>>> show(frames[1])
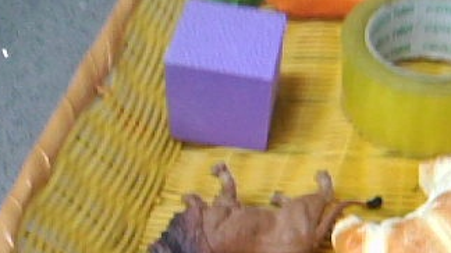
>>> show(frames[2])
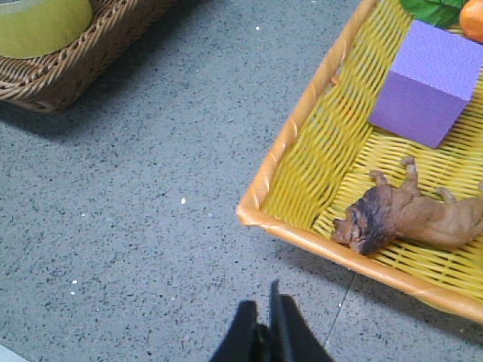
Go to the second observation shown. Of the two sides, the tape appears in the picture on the left.
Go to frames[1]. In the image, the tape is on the right.
